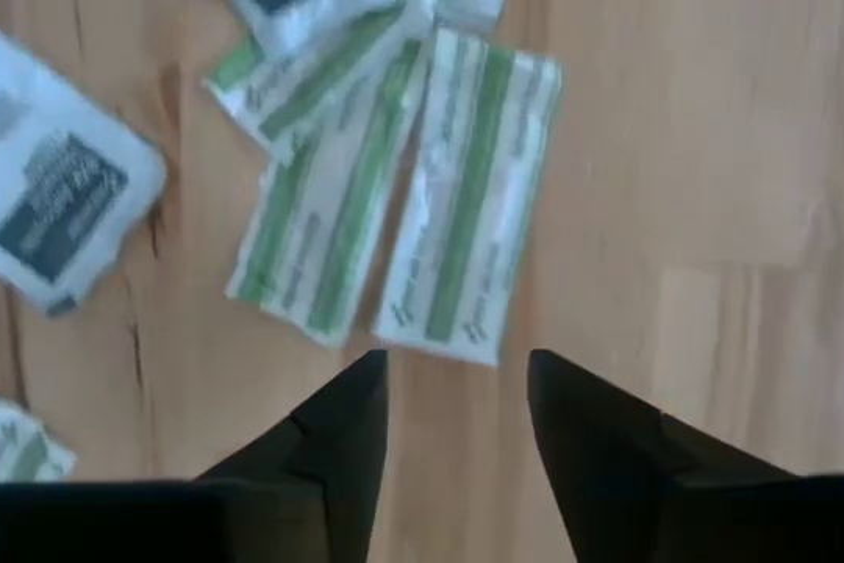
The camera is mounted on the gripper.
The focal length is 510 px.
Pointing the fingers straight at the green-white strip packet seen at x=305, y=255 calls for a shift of 41 mm to the left and 15 mm up.
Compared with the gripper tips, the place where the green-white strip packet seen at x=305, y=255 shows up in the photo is higher.
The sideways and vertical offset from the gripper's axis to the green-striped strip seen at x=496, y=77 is 10 mm to the right and 60 mm up.
